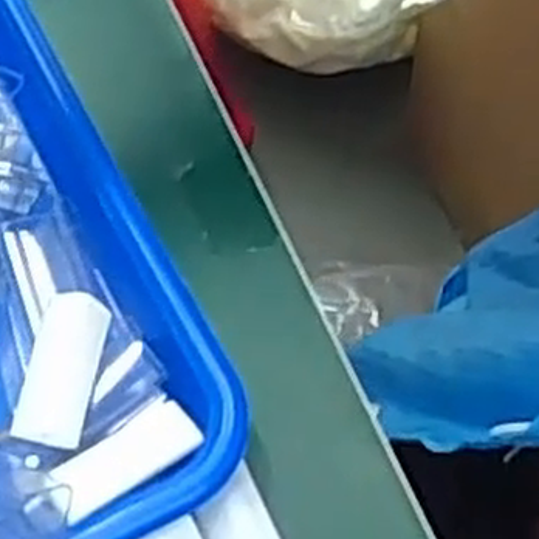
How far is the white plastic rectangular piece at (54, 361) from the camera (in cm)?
36.7
